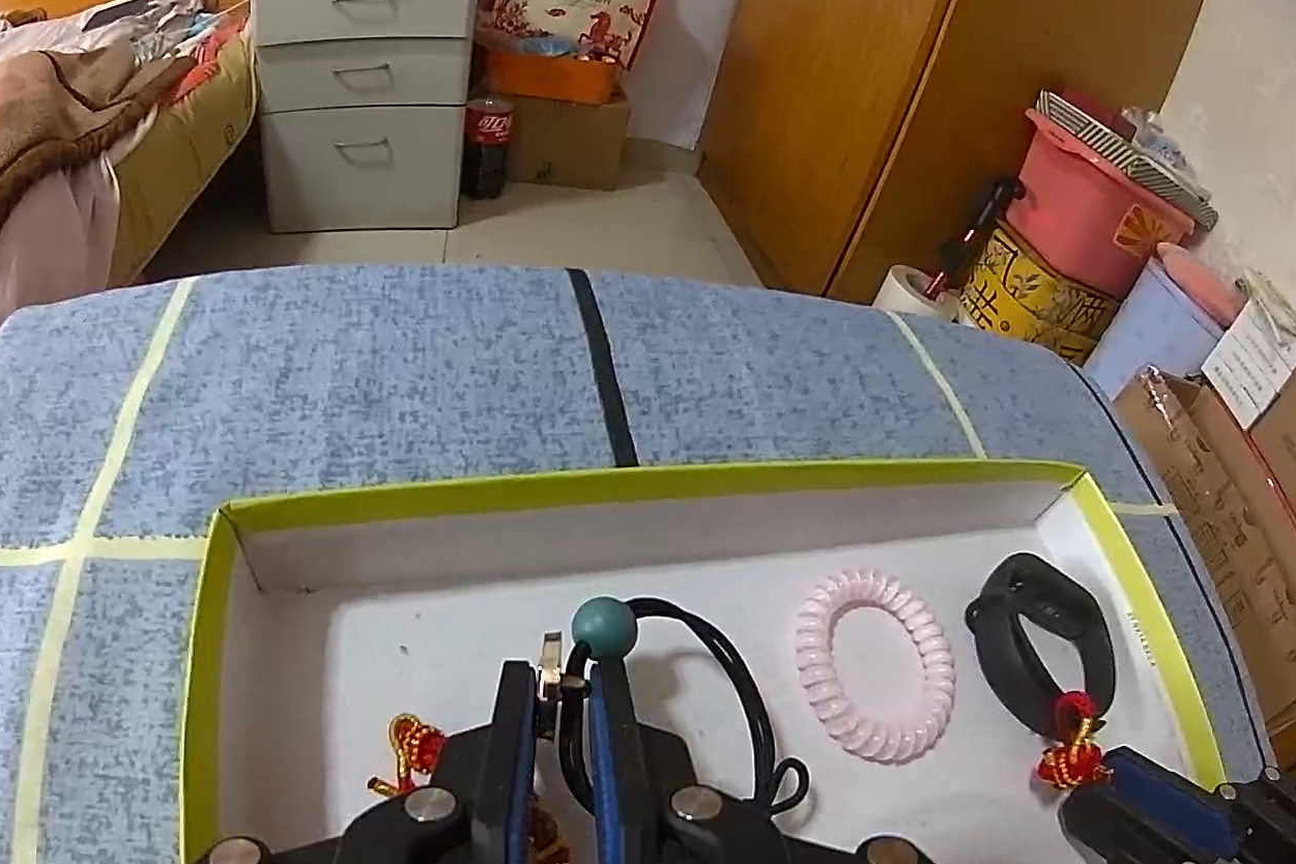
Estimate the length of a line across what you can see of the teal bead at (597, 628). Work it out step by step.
Real size ≈ 1.3 cm
Opposite edges: (571, 628), (637, 628)
Size in pixels = 637 − 571 = 66 px
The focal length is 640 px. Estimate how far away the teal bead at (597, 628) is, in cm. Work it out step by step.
Depth = focal length × real size ÷ size in pixels = 640 × 1.3 ÷ 66 = 12.6 cm
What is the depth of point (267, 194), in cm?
103.3
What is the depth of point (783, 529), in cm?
16.3
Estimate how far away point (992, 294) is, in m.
0.808
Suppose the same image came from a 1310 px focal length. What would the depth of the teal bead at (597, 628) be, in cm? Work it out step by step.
Depth = focal length × real size ÷ size in pixels = 1310 × 1.3 ÷ 66 = 25.8 cm
